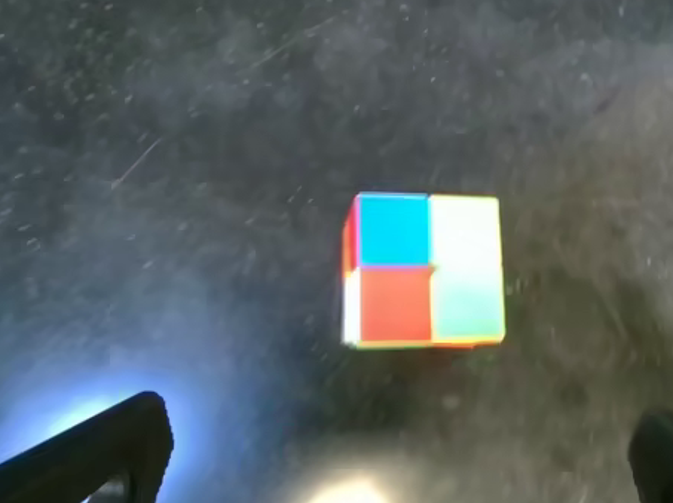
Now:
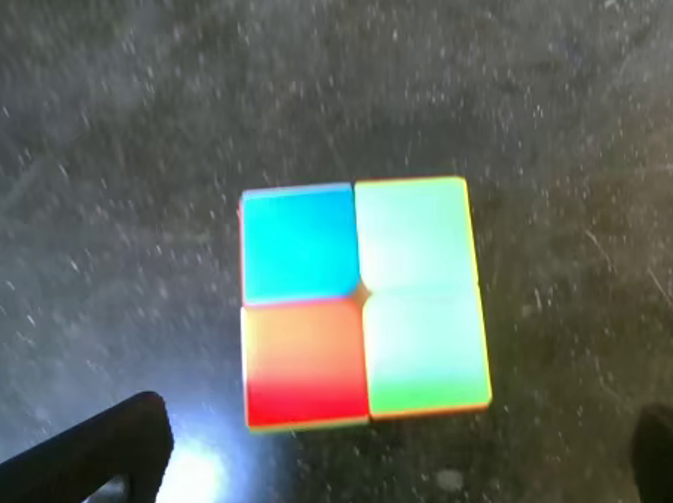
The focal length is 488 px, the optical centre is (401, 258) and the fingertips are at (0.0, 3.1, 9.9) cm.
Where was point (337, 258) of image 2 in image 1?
[417, 243]
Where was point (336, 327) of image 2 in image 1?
[414, 286]
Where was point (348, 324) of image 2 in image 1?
[421, 285]
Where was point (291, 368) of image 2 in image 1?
[387, 308]
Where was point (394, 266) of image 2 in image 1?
[453, 251]
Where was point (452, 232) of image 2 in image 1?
[488, 233]
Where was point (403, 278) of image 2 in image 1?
[457, 259]
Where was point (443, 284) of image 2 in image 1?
[481, 265]
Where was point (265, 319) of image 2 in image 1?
[371, 277]
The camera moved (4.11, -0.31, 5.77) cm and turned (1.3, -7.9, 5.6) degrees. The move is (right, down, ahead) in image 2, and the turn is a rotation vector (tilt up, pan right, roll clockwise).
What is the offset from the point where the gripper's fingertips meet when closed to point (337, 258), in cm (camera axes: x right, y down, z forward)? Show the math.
Match in image 1: (417, 243)
Lens distortion: small
With the camera's turn undone = (417, 243) rotated by (-1.3, 7.9, -5.6) degrees = (484, 249)
Disparity in x = 484 - 337 = 147 px
Pixels from centre = 484 - 401 = 83 px
Depth = (focal length · move right - pixels from centre · move ahead) / disparity = (488 · 4.11 - 83 · 5.77) / 147 = (2005.68 - 478.91) / 147 = 1526.77 / 147 = 10.4 cm
Right of the camera = (x - centre x) · depth / focal length = (337 - 401) · 10.4 / 488 = -1.4 cm
Down from the camera = (y - centre y) · depth / focal length = (258 - 258) · 10.4 / 488 = 0.0 cm
From the fingertips = (right, down, depth) - fingertips = (-1.4, 0.0, 10.4) - (0.0, 3.1, 9.9) = (-1.4, -3.1, 0.5) cm
Between the fingers? no
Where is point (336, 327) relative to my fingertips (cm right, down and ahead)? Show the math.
Match in image 1: (414, 286)
Lens distortion: small
With the camera's turn undone = (414, 286) rotated by (-1.3, 7.9, -5.6) degrees = (485, 293)
Disparity in x = 485 - 336 = 149 px
Pixels from centre = 485 - 401 = 84 px
Depth = (focal length · move right - pixels from centre · move ahead) / disparity = (488 · 4.11 - 84 · 5.77) / 149 = (2005.68 - 484.68) / 149 = 1521 / 149 = 10.2 cm
Right of the camera = (x - centre x) · depth / focal length = (336 - 401) · 10.2 / 488 = -1.4 cm
Down from the camera = (y - centre y) · depth / focal length = (327 - 258) · 10.2 / 488 = 1.4 cm
From the fingertips = (right, down, depth) - fingertips = (-1.4, 1.4, 10.2) - (0.0, 3.1, 9.9) = (-1.4, -1.7, 0.3) cm
Between the fingers? maybe
